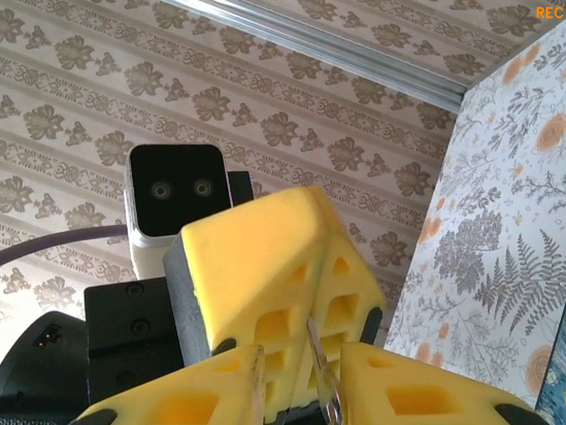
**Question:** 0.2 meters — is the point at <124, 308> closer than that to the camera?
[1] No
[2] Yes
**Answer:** 2

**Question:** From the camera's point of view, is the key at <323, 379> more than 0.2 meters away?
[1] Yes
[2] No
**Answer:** 2

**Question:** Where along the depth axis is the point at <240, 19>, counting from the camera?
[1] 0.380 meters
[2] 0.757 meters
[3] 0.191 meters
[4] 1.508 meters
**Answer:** 2

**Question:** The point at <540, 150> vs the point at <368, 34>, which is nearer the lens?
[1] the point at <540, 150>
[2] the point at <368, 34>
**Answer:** 1

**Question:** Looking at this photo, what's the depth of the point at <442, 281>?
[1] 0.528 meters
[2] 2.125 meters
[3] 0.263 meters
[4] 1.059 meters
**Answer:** 1

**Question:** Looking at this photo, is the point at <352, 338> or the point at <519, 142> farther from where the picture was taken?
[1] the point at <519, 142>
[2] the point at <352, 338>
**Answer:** 1

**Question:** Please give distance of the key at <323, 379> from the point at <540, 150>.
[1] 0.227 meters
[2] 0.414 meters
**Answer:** 2

